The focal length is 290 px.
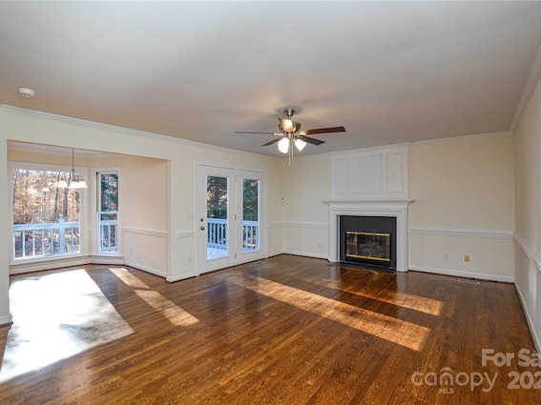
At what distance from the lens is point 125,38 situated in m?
1.92

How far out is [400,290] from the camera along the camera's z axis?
4.31 meters

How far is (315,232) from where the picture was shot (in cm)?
678

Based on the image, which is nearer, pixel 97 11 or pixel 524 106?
pixel 97 11

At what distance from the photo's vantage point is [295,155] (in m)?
6.73

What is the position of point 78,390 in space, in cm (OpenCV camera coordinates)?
(-140, 138, 213)

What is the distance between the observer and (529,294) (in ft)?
10.3

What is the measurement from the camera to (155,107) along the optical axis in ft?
10.9

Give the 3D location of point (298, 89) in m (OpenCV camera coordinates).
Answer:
(0.27, -1.09, 2.77)

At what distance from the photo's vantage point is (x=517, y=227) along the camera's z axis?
4.15 m

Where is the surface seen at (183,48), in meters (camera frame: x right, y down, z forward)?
(-0.61, -1.09, 2.04)

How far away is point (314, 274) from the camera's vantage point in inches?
206

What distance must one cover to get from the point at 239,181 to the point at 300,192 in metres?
1.65

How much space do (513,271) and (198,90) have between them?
17.6 ft

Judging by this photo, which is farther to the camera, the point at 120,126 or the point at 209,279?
the point at 209,279

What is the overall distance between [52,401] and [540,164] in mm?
4220

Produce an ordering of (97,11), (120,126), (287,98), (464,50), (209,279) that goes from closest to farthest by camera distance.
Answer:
1. (97,11)
2. (464,50)
3. (287,98)
4. (120,126)
5. (209,279)

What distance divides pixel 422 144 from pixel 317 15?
4422mm

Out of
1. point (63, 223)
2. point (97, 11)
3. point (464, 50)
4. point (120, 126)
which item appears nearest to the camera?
point (97, 11)

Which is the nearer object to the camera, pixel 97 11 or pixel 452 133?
pixel 97 11

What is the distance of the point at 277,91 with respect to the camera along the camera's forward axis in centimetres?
282

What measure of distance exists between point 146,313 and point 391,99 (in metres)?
3.75

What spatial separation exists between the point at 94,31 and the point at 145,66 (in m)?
0.47
